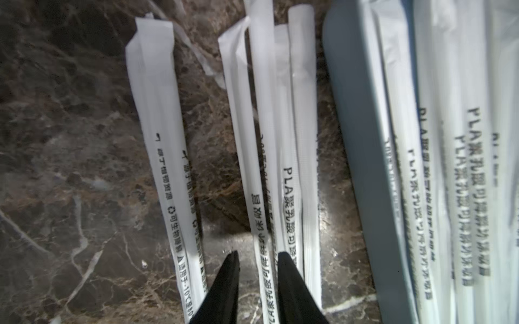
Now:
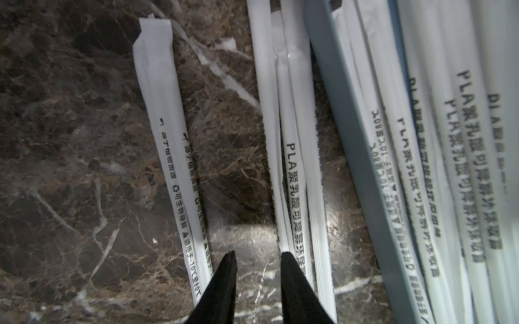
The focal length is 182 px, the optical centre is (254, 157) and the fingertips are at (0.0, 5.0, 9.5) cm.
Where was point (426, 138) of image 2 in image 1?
[431, 167]
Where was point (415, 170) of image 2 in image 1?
[420, 200]
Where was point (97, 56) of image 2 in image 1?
[81, 55]
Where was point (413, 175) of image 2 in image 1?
[418, 205]
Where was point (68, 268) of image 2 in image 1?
[39, 294]
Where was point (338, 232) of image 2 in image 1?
[337, 254]
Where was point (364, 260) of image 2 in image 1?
[360, 280]
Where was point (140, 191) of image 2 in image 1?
[129, 210]
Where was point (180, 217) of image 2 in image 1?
[176, 240]
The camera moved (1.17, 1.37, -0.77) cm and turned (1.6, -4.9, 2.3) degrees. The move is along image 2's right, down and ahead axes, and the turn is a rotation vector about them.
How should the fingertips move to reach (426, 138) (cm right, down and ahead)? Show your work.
Same point in image 1: (431, 167)
Lens distortion: small
With the camera's turn undone = (431, 167) rotated by (-1.6, 4.9, -2.3) degrees = (465, 165)
Disparity in x = 465 - 426 = 39 px
Pixels from centre = 465 - 254 = 211 px
Depth = (focal length * move right - pixels from centre * move ahead) / disparity = (182 * 1.17 - 211 * (-0.77)) / 39 = (212.94 - (-162.47)) / 39 = 375.41 / 39 = 9.6 cm
Right of the camera = (x - centre x) * depth / focal length = (426 - 254) * 9.6 / 182 = 9.1 cm
Down from the camera = (y - centre y) * depth / focal length = (138 - 157) * 9.6 / 182 = -1.0 cm
Offset = (right, down, depth) - fingertips = (9.1, -1.0, 9.6) - (0.0, 5.0, 9.5) = (9.1, -6.0, 0.1) cm
Between the fingers? no
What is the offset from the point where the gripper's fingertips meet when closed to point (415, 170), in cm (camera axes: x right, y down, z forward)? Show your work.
Same point in image 1: (420, 200)
Lens distortion: small
With the camera's turn undone = (420, 200) rotated by (-1.6, 4.9, -2.3) degrees = (454, 202)
Disparity in x = 454 - 415 = 39 px
Pixels from centre = 454 - 254 = 200 px
Depth = (focal length * move right - pixels from centre * move ahead) / disparity = (182 * 1.17 - 200 * (-0.77)) / 39 = (212.94 - (-154)) / 39 = 366.94 / 39 = 9.4 cm
Right of the camera = (x - centre x) * depth / focal length = (415 - 254) * 9.4 / 182 = 8.3 cm
Down from the camera = (y - centre y) * depth / focal length = (170 - 157) * 9.4 / 182 = 0.7 cm
Offset = (right, down, depth) - fingertips = (8.3, 0.7, 9.4) - (0.0, 5.0, 9.5) = (8.3, -4.3, -0.1) cm
Between the fingers? no
